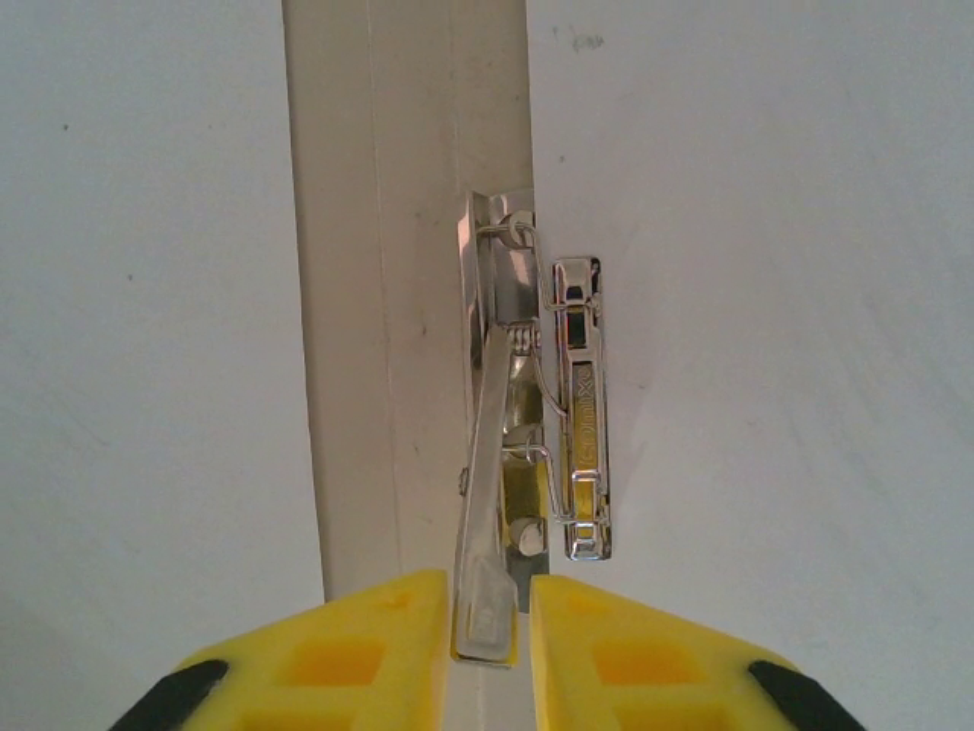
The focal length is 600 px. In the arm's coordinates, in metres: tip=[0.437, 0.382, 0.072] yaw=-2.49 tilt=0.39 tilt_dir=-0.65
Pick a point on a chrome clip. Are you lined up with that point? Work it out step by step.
Chrome clip: at (579, 413)
Spot straight below the gripper: (490, 601)
Error right in the picture ≈ 0.015 m
Error up in the picture ≈ 0.024 m
Picture right, in the arm's axes = (cos(yaw), sin(yaw)) = (cos(-2.49), sin(-2.49)) = (-0.795, -0.606)
Picture up, in the arm's axes = (-sin(yaw), cos(yaw)) = (0.606, -0.795)
Move = error right × picture right + error up × picture up = 0.015 × (-0.795, -0.606) + 0.024 × (0.606, -0.795) = (0.003, -0.028) m
Target = tip + move = (0.437, 0.382) + (0.003, -0.028) = (0.440, 0.354) m
Distance to move = √(0.003² + (-0.028)²) = 0.028 m
Lined up (within 0.02 m)? 0.028 ≥ 0.02, so no
